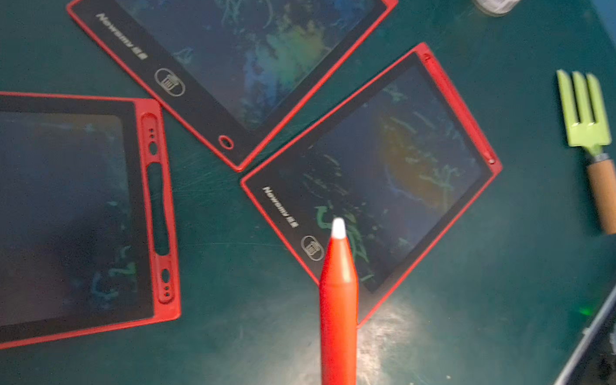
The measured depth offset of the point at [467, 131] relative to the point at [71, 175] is 84 millimeters.
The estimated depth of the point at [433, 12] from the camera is 304 millimeters.
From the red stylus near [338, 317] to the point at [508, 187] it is 295 millimeters.
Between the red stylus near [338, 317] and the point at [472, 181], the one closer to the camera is the red stylus near [338, 317].
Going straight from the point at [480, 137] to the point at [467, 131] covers 17 millimeters.
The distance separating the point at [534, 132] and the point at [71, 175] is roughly 414 millimeters.
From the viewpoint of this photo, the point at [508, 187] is 289 millimeters away.
